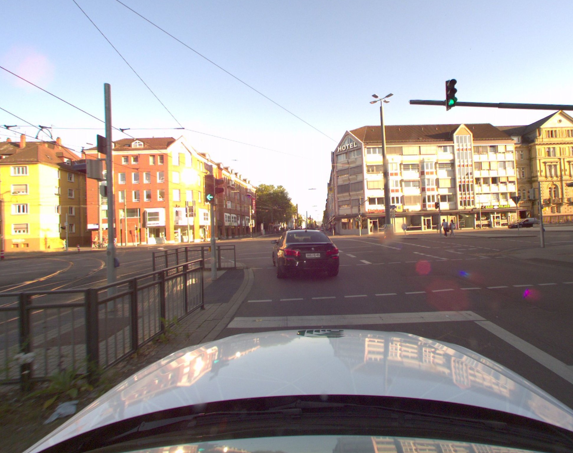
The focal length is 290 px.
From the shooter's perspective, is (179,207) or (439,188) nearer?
(439,188)

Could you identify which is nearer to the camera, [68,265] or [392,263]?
[392,263]

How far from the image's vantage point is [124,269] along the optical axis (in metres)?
13.9

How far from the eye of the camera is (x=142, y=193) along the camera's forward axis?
177ft

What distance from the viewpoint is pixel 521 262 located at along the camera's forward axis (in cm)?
963

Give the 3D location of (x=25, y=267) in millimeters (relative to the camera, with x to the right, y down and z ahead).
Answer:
(-14413, 2256, 17700)

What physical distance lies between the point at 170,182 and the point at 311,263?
51848 mm

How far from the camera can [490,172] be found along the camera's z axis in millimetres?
49414

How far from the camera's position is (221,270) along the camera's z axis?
10.8 m

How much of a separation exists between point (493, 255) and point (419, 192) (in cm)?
4194

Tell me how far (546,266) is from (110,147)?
1287 cm

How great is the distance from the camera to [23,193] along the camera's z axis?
176ft

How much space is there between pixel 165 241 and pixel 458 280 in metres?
52.7

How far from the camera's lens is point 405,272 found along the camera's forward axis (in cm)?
873

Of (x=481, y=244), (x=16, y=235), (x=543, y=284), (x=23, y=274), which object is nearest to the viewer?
(x=543, y=284)

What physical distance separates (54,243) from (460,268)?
66.6m

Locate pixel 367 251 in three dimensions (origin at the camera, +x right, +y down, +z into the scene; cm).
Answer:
(463, 142, 1567)

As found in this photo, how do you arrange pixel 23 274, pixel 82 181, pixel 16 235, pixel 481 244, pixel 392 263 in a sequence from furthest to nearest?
pixel 82 181, pixel 16 235, pixel 481 244, pixel 23 274, pixel 392 263

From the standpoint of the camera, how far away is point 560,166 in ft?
161

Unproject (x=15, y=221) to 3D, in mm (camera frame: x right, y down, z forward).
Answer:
(-45193, -952, 53515)

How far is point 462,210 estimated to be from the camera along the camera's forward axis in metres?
48.6

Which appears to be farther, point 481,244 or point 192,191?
point 192,191

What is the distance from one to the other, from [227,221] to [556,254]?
221ft
